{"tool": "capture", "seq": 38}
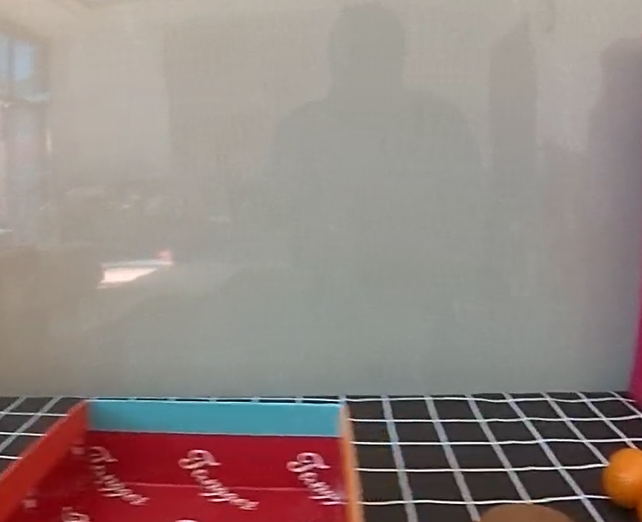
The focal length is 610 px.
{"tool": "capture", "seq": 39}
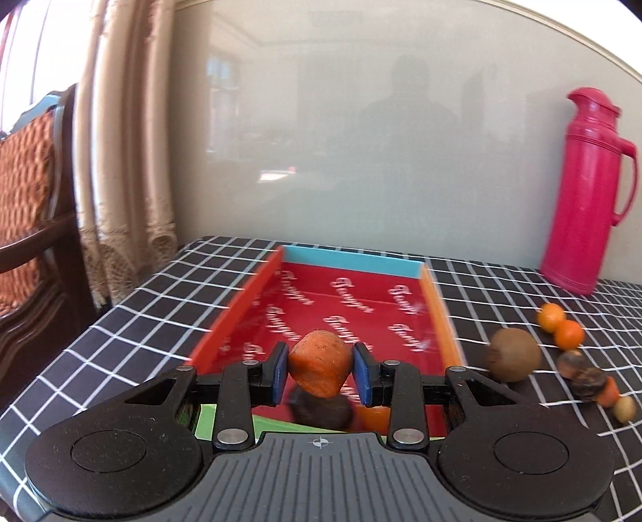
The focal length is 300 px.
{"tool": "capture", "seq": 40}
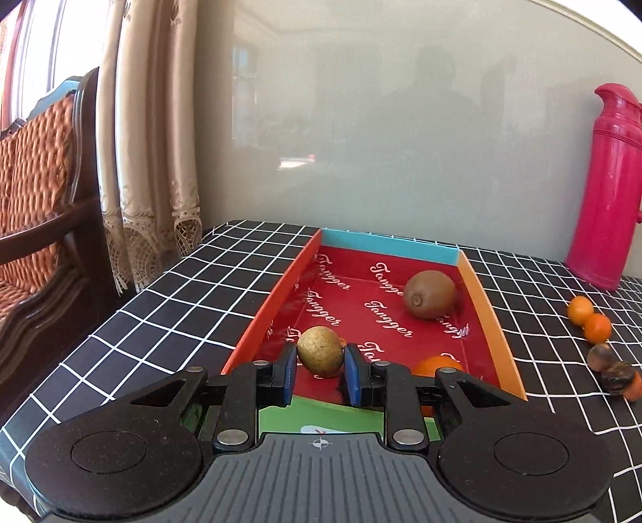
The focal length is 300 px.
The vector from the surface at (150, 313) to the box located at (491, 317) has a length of 308 millimeters.
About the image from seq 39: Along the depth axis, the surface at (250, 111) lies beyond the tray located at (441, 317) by 254 millimeters.
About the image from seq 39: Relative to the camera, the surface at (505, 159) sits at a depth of 443 millimeters.
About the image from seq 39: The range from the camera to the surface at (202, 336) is 271 millimeters.
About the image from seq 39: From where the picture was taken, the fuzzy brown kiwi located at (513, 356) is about 208 millimeters away.
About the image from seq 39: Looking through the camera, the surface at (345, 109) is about 463 millimeters away.
